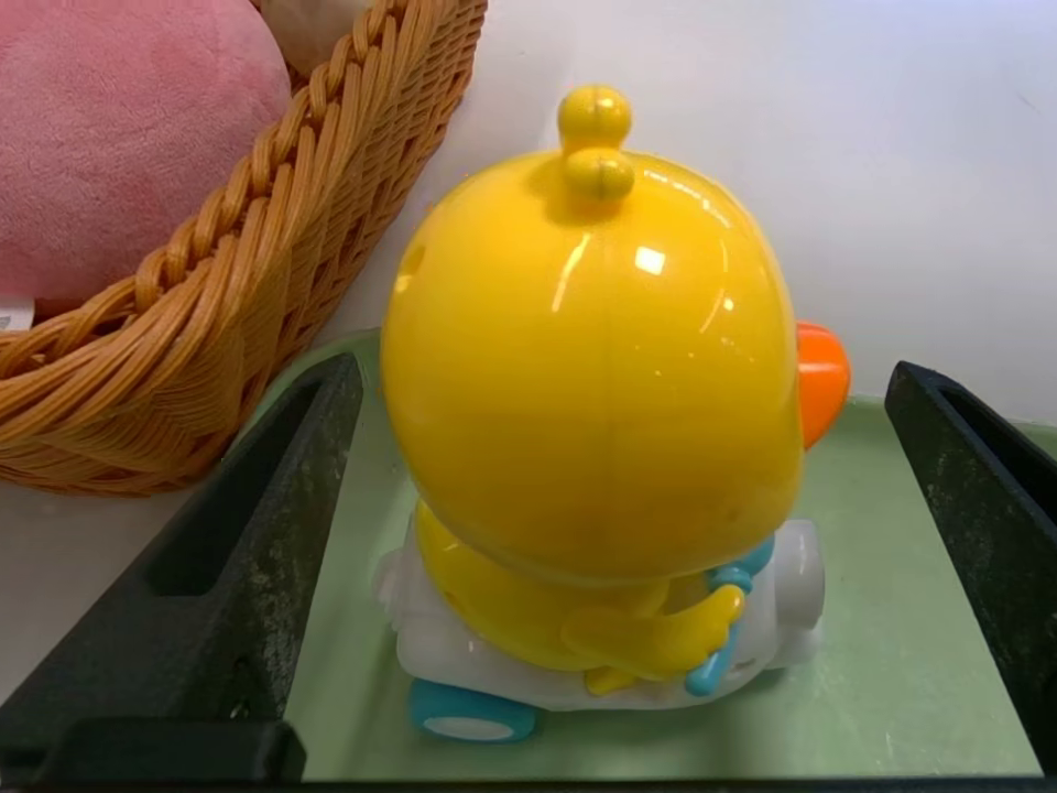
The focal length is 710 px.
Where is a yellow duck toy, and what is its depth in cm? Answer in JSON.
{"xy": [614, 392], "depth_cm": 6.9}
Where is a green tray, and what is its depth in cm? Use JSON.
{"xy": [894, 708], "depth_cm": 15.6}
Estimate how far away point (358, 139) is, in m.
0.149
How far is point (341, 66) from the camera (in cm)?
15.2
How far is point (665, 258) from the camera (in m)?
0.070
